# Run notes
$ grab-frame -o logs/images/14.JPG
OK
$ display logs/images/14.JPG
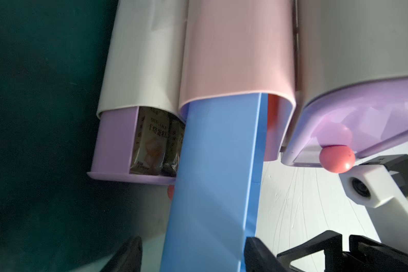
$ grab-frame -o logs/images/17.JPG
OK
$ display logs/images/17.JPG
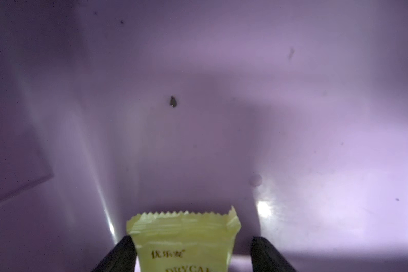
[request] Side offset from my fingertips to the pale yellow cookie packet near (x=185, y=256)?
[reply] left: 0.4 centimeters
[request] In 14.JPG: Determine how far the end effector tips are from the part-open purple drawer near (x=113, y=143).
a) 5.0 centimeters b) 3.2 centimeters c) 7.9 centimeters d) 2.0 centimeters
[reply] c
